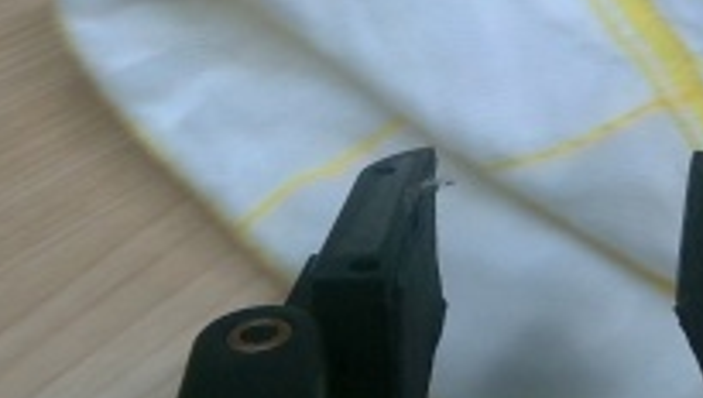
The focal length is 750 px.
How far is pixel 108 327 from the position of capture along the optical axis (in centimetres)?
15.0

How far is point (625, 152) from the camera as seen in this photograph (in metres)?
0.136

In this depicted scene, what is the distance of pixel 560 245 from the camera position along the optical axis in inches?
5.78

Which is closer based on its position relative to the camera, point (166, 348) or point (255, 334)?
point (255, 334)

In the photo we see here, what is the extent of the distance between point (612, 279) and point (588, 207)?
1.7 cm

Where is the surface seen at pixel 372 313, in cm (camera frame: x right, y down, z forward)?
(0.2, 1.1, 7.4)

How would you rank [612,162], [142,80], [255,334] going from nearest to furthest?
[255,334] < [612,162] < [142,80]

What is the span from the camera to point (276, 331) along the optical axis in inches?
2.92

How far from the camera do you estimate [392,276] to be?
0.075m

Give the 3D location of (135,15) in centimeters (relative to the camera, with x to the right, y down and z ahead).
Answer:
(-4.2, -3.7, 16.1)

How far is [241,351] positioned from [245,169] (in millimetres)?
81

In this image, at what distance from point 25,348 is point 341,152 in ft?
0.221

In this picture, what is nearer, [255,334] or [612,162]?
[255,334]

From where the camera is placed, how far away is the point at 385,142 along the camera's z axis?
14.9 cm

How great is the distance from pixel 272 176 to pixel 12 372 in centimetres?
5.7

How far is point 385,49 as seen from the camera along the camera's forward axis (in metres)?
0.141

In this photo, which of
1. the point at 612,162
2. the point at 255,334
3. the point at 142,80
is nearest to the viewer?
the point at 255,334

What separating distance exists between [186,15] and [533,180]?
0.078 metres

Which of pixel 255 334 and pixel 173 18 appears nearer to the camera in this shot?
pixel 255 334

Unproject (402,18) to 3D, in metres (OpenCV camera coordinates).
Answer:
(0.010, -0.034, 0.141)

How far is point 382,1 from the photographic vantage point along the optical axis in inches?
5.57

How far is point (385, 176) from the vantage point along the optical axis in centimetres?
9.7

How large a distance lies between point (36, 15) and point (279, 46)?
7.3 cm
